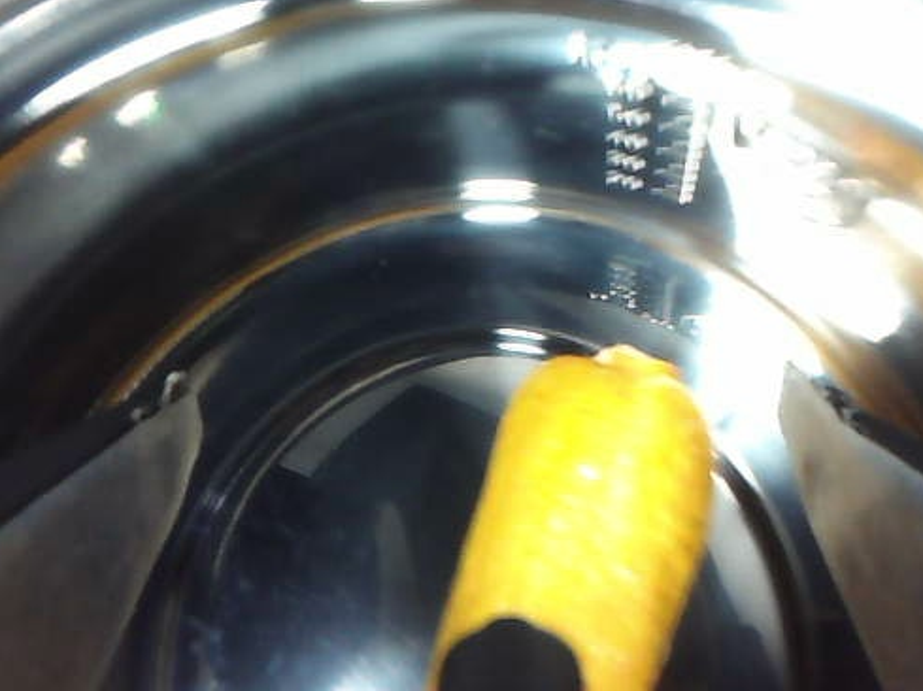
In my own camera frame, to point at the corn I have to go down.
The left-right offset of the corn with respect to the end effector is 0.014 m right.
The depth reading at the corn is 0.138 m.
